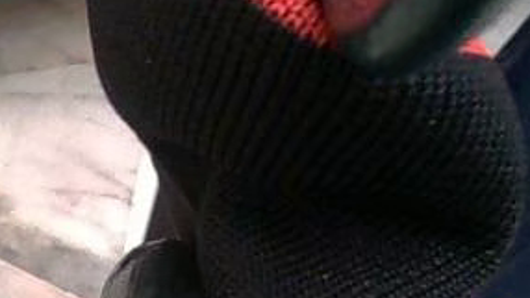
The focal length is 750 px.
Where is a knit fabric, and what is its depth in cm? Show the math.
Position in the image: (351, 193)
Edge pixels: (197, 245), (521, 165)
Apparent size = sqrt((521 - 197)^2 + (245 - 165)^2) = 334 px
Physical size: about 2.8 cm
Depth = focal length * physical size / apparent size = 750 * 2.8 / 334 = 6.3 cm
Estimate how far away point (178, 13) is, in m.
0.062
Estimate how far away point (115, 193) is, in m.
0.966
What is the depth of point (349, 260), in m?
0.061
